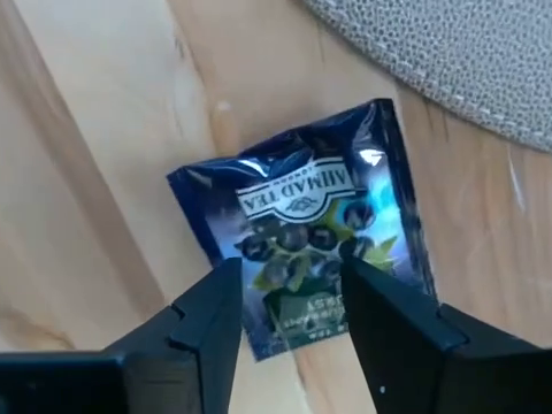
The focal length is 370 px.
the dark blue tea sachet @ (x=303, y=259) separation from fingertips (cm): 0.4
